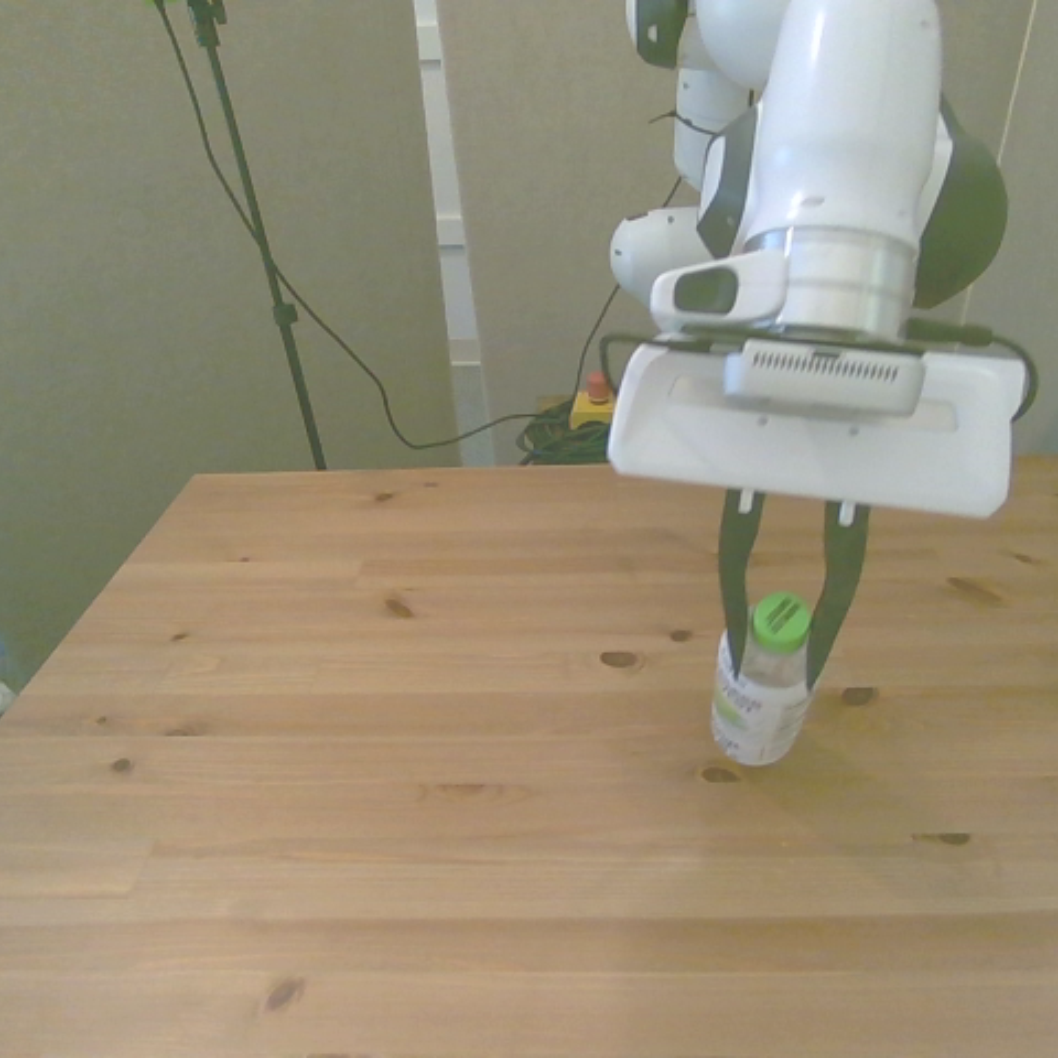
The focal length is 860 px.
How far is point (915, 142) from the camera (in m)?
0.41
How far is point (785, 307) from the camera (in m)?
0.41
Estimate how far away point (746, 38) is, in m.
0.62
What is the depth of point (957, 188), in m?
0.49
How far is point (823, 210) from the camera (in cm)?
40.8
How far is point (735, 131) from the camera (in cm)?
47.0
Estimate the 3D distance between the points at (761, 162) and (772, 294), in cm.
7.7
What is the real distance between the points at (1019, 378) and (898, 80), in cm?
15.3
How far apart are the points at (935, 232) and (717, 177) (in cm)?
13.0
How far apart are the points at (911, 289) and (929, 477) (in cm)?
9.2
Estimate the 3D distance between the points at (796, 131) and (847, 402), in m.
0.13
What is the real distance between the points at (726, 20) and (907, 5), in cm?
25.1
